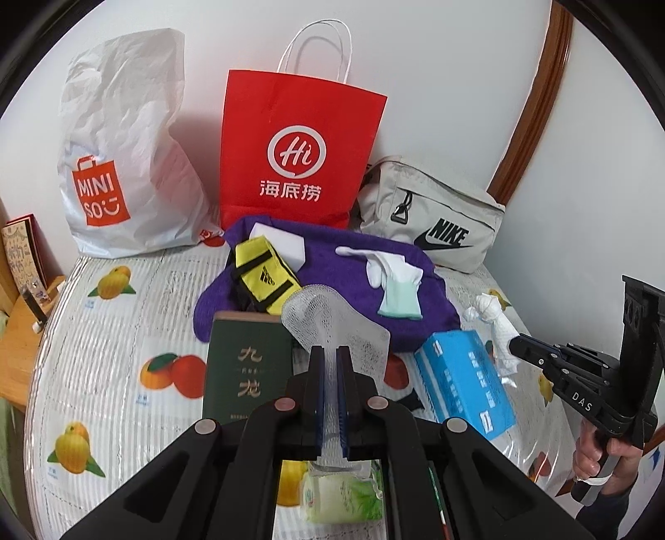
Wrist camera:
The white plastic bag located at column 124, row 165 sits 7.7 in from the camera.
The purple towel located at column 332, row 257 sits 16.9 in from the camera.
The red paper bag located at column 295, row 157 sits 13.3 in from the camera.
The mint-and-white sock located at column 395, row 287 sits 14.5 in from the camera.
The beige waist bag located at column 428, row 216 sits 17.4 in from the camera.
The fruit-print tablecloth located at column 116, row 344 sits 8.9 in from the camera.
